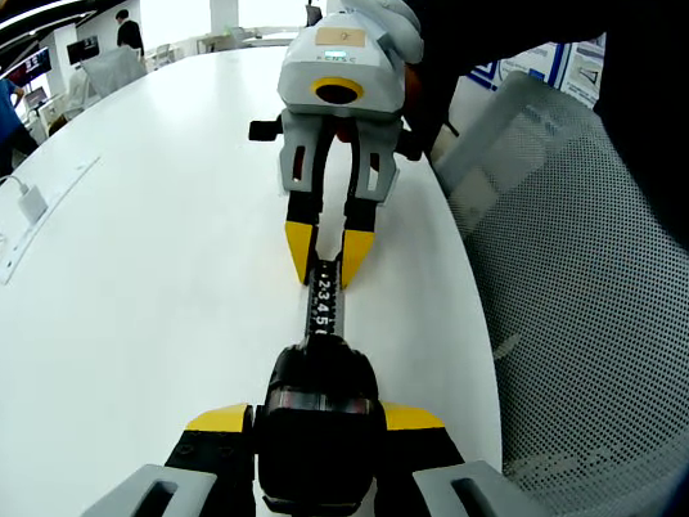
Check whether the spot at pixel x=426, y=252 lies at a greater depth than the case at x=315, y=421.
Yep
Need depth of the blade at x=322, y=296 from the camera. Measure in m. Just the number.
0.205
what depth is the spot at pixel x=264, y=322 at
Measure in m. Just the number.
0.189
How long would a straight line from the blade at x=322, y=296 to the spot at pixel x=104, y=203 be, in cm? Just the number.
31.9
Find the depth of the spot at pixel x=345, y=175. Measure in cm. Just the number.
32.0
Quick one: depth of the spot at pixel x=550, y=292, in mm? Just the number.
188
